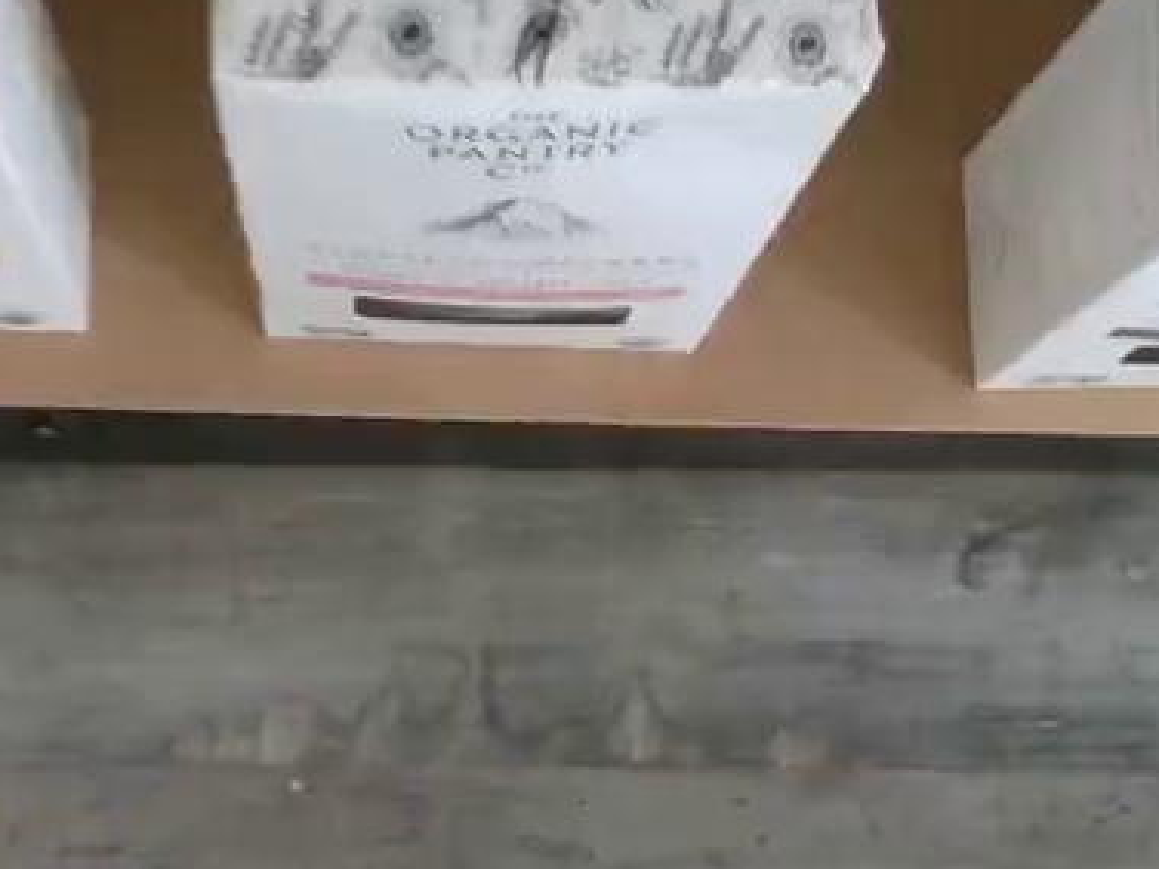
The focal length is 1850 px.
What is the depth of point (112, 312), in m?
0.516
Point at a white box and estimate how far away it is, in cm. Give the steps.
Location: (522, 118)
Edges: (223, 118), (846, 118)
Apparent span = 846 - 223 = 623 px
Real span: about 11.7 cm
Depth = focal length * real span / apparent span = 1850 * 11.7 / 623 = 34.7 cm
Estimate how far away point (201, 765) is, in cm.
57.2
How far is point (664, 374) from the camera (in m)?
0.517
